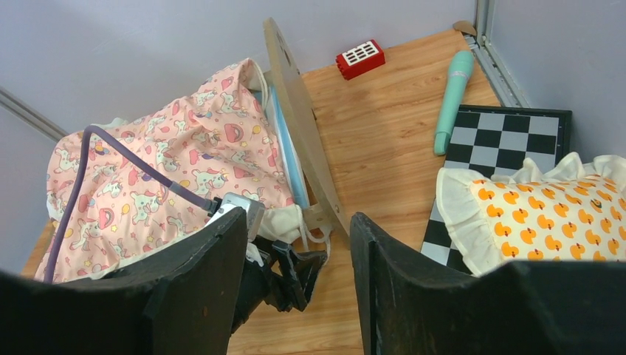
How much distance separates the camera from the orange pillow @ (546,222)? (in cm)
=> 33.3 centimeters.
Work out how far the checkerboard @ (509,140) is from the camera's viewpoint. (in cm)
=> 48.4 centimeters.
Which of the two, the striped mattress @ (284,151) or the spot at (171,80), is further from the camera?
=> The spot at (171,80).
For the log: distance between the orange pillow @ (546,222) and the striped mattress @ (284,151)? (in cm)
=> 37.4 centimeters.
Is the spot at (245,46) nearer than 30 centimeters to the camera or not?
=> No.
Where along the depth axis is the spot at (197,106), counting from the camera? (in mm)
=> 593 millimeters.
